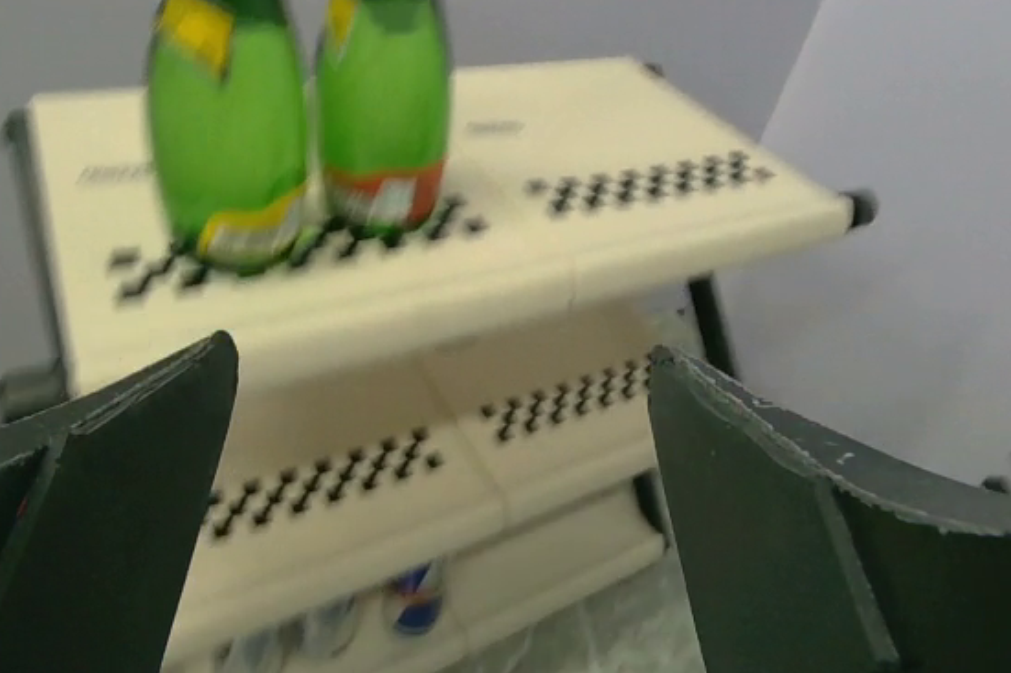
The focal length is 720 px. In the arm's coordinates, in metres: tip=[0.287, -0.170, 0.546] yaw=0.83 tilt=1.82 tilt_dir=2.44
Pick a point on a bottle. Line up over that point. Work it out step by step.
Bottle: at (224, 68)
Spot straight below the gripper: (385, 630)
Error right in the image ≈ -0.090 m
Error up in the image ≈ 0.159 m
Image right, in the arm's axes = (cos(yaw), sin(yaw)) = (cos(0.83), sin(0.83)) = (0.675, 0.738)
Image up, in the arm's axes = (-sin(yaw), cos(yaw)) = (-0.738, 0.675)
Move = error right · image right + error up · image up = -0.090 · (0.675, 0.738) + 0.159 · (-0.738, 0.675) = (-0.178, 0.041) m
Target = tip + move = (0.287, -0.170) + (-0.178, 0.041) = (0.109, -0.129) m
Length of the move = √((-0.178)² + 0.041²) = 0.183 m
Already lined up (within 0.02 m)? 0.183 ≥ 0.02, so no
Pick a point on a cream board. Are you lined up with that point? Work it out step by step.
Cream board: at (542, 237)
Spot straight below the gripper: (385, 630)
Error right in the image ≈ 0.061 m
Error up in the image ≈ 0.220 m
Image right, in the arm's axes = (cos(yaw), sin(yaw)) = (cos(0.83), sin(0.83)) = (0.675, 0.738)
Image up, in the arm's axes = (-sin(yaw), cos(yaw)) = (-0.738, 0.675)
Move = error right · image right + error up · image up = 0.061 · (0.675, 0.738) + 0.220 · (-0.738, 0.675) = (-0.121, 0.194) m
Target = tip + move = (0.287, -0.170) + (-0.121, 0.194) = (0.166, 0.024) m
Length of the move = √((-0.121)² + 0.194²) = 0.229 m
Lined up (within 0.02 m)? 0.229 ≥ 0.02, so no
